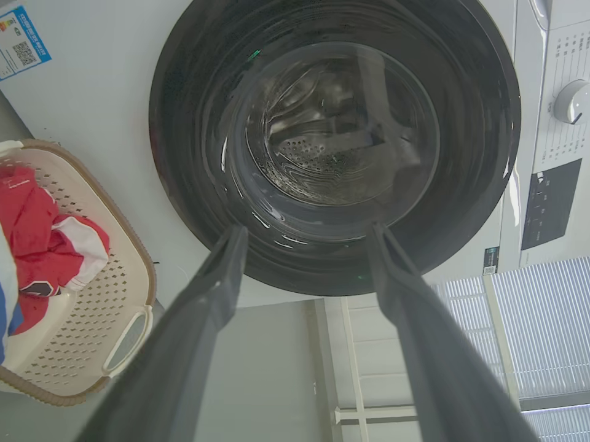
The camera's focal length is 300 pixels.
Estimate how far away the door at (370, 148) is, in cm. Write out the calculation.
Real span ≈ 49.2 cm
Endpoints: (152, 148), (517, 148)
Apparent span = 517 − 152 = 365 px
Distance = focal length × real span ÷ apparent span = 300 × 49.2 ÷ 365 = 40.4 cm
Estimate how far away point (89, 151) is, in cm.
47.1
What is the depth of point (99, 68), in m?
0.400
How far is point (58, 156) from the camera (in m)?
0.388
